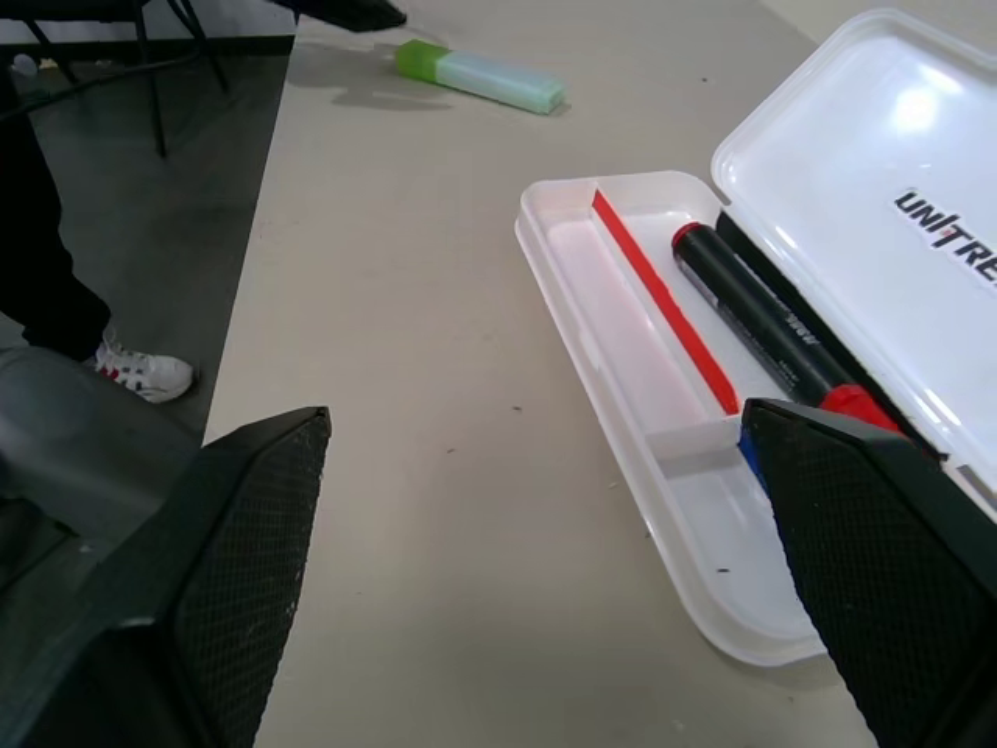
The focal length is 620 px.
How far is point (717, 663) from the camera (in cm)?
15.9
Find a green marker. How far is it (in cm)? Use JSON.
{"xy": [535, 92], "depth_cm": 35.5}
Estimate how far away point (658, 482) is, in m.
0.174
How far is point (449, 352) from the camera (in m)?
0.232
